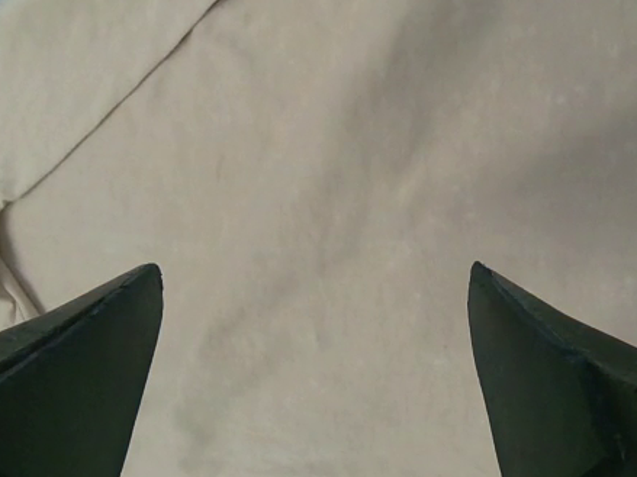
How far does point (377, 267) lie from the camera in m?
0.24

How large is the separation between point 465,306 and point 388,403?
58mm

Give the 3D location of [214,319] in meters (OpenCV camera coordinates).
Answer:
(-0.051, 0.039, 0.281)

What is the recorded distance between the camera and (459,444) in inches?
9.72

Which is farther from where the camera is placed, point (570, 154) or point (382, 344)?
point (382, 344)

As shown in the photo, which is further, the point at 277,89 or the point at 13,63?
the point at 13,63

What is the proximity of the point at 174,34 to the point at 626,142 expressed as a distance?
0.20 meters

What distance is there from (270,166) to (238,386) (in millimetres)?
109

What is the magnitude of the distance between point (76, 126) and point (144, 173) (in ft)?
0.15

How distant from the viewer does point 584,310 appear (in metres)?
0.22

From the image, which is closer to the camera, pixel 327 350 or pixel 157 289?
pixel 157 289

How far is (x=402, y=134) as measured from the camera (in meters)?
0.23

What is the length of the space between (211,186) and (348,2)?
10.3cm

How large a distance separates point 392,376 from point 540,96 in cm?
13.2

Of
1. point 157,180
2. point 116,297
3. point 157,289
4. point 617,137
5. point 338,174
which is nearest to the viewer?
point 116,297

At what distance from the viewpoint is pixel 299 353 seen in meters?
0.27

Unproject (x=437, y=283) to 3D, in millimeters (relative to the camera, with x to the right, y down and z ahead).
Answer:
(49, 19, 237)

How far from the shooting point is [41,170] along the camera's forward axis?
30.4 centimetres

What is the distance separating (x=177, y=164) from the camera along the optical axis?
0.893ft

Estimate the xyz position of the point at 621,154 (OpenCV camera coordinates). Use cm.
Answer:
(11.0, -3.1, 20.3)

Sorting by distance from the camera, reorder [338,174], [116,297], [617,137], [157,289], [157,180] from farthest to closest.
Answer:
[157,180], [338,174], [617,137], [157,289], [116,297]

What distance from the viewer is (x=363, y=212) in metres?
0.24

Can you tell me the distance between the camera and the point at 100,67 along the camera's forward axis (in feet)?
0.91
